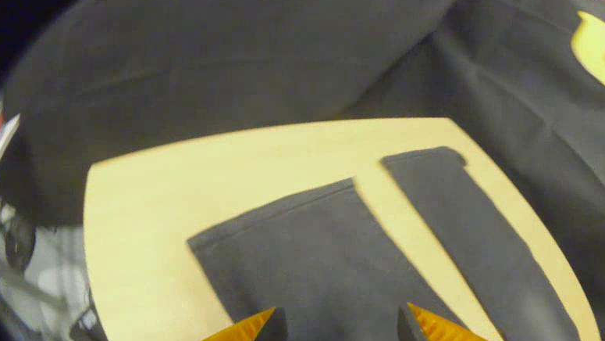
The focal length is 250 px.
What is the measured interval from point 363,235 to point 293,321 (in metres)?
0.130

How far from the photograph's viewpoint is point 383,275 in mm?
228

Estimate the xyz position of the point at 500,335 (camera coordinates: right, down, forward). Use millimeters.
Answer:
(245, 232, 172)

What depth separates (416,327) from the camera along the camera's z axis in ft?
0.289

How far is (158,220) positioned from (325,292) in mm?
190

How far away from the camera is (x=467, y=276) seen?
0.759 feet

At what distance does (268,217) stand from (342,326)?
0.145 meters

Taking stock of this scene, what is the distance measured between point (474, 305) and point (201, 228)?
0.331 metres

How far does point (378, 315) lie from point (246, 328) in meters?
0.156

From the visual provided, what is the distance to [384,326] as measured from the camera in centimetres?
18.6

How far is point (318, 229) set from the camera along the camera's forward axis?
25.9 cm

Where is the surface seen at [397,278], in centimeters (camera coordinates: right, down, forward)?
(9.9, 12.8, 22.7)

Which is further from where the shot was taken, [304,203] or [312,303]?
[304,203]

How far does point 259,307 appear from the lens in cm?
18.9

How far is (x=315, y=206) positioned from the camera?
0.278 m

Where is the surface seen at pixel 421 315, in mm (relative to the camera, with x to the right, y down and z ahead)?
(61, 86, 100)

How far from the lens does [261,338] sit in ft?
0.315

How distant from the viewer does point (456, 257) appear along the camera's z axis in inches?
9.84

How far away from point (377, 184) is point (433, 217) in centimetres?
9.2
